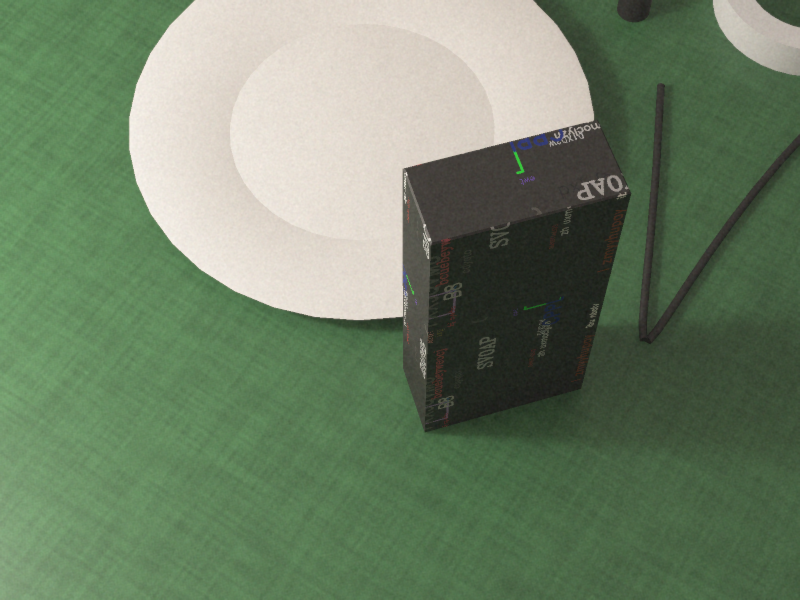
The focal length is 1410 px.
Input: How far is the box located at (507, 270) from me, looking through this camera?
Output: 60.4 cm
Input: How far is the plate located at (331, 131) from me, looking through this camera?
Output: 82.0 cm
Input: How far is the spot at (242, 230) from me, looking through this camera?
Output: 78.0 cm
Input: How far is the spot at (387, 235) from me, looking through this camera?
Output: 78.5 cm
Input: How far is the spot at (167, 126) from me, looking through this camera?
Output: 81.2 cm
